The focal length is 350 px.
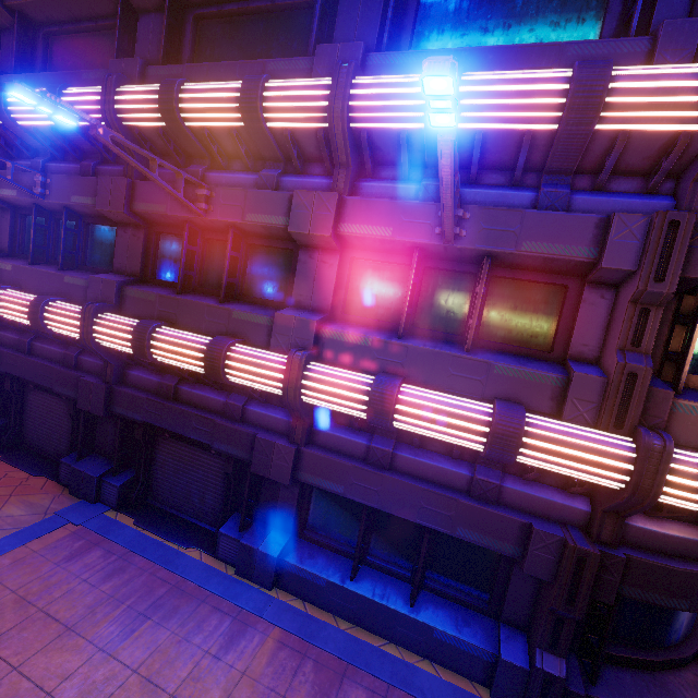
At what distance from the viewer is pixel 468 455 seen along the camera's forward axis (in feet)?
20.2

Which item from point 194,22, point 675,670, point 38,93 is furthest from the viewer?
point 194,22

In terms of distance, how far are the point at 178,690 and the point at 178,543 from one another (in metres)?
3.08

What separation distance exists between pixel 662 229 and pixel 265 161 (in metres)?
6.74

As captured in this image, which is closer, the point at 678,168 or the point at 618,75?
the point at 618,75

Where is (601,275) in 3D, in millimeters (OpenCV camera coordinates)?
(3682, -1074, 5090)

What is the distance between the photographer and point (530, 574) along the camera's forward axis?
211 inches

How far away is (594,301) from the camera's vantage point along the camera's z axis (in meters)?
5.39

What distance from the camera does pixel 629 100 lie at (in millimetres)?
4355

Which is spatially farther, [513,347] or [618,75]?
[513,347]

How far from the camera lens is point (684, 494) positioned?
4.37 metres

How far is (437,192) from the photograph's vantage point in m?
5.85

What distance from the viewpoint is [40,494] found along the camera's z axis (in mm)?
8516

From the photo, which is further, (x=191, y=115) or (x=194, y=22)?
(x=194, y=22)

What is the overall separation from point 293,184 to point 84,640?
8.41m

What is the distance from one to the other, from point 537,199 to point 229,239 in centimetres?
565

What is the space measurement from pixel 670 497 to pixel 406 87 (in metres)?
6.71

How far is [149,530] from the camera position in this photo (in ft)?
26.0

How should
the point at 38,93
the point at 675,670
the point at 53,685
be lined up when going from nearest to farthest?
the point at 38,93 → the point at 53,685 → the point at 675,670

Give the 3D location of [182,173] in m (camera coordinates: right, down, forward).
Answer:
(-3.05, -3.22, 6.41)

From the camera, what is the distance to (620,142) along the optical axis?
465 centimetres

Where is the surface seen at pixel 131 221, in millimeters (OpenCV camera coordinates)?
(-5075, -2964, 8141)

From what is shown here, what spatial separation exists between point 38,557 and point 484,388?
29.3 feet
